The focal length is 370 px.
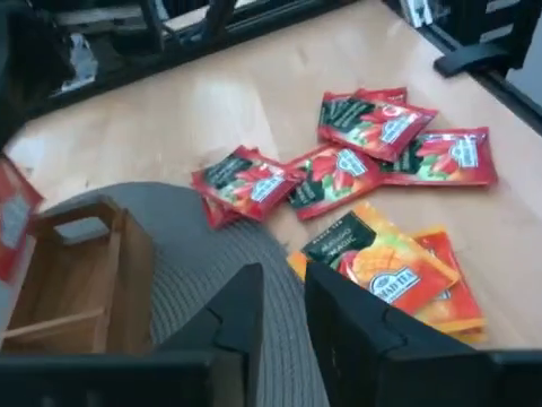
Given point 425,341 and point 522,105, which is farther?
point 522,105

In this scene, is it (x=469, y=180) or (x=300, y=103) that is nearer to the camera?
(x=469, y=180)

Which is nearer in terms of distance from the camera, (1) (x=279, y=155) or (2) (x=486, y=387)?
(2) (x=486, y=387)

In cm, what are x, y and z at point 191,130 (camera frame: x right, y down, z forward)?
(-8.7, -7.9, 39.2)

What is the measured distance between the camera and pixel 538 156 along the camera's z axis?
0.885 feet

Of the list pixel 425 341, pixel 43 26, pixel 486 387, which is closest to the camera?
pixel 486 387

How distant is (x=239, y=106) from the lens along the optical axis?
39.9cm

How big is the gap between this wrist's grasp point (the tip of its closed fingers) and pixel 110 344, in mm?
148

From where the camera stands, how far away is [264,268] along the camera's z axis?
0.259m

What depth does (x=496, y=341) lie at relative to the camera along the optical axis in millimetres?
200

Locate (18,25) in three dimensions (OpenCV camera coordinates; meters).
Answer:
(-0.128, -0.091, 0.177)

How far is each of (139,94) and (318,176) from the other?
1.006 feet

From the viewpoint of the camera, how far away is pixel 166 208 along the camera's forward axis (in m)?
0.320

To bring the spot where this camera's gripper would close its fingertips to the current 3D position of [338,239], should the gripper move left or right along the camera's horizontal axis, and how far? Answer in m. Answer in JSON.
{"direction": "right", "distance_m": 0.041}

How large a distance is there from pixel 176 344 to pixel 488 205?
253 millimetres

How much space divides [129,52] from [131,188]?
15.7 cm

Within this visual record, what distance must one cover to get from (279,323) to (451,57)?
29.4cm

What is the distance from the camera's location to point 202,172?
0.325 meters

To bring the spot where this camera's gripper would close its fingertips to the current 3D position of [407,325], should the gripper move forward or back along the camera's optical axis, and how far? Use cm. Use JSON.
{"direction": "back", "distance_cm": 4.2}

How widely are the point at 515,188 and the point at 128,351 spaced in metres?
0.276

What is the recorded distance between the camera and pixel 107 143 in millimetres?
418

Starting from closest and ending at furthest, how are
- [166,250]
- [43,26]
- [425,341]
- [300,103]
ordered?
[425,341], [43,26], [166,250], [300,103]

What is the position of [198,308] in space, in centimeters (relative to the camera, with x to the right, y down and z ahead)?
(-5.1, 7.3, 25.0)

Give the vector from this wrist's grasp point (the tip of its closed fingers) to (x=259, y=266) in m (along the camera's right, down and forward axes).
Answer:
(-0.006, -0.003, -0.007)

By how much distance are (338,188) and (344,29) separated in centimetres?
26.1

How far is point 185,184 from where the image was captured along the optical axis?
0.336 m

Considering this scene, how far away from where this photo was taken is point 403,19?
0.433 meters
